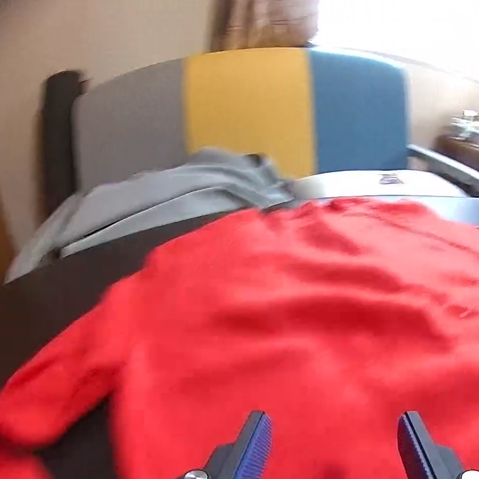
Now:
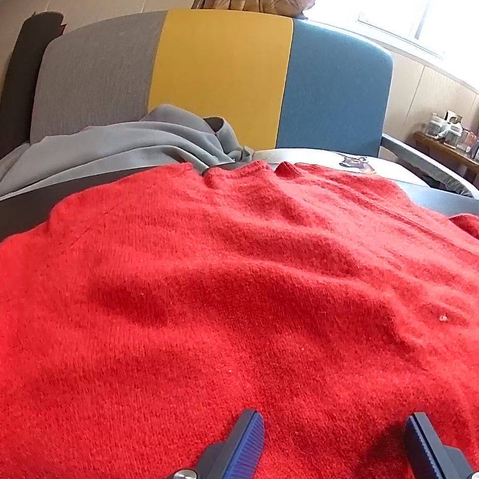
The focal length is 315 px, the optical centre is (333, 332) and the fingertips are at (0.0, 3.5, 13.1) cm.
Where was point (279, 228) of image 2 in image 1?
[339, 260]
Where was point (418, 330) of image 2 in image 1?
[448, 325]
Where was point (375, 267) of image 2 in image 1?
[414, 282]
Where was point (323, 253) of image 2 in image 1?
[375, 276]
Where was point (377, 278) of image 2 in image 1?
[415, 290]
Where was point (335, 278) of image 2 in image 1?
[385, 295]
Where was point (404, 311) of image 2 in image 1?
[437, 313]
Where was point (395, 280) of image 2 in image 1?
[429, 290]
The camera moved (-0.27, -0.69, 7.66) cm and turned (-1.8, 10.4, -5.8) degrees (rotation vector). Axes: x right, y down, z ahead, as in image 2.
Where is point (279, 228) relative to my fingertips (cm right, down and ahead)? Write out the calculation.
Same point in image 1: (339, 260)
Lens distortion: too large to triangulate
Depth ≈ 20.4 cm
Right of the camera ≈ -3.7 cm
Down from the camera ≈ -7.1 cm
From the fingertips = (right, down, depth) − fingertips = (-3.7, -7.1, 20.4) − (0.0, 3.5, 13.1) = (-3.7, -10.6, 7.3) cm
Between the fingers? no
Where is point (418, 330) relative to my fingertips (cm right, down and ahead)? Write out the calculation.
Same point in image 1: (448, 325)
Lens distortion: too large to triangulate
Depth ≈ 16.4 cm
Right of the camera = (x − centre x) × depth / focal length = (418 − 333) × 16.4 / 315 = 4.4 cm
Down from the camera = (y − centre y) × depth / focal length = (330 − 332) × 16.4 / 315 = -0.1 cm
From the fingertips = (right, down, depth) − fingertips = (4.4, -0.1, 16.4) − (0.0, 3.5, 13.1) = (4.4, -3.6, 3.3) cm
Between the fingers? no
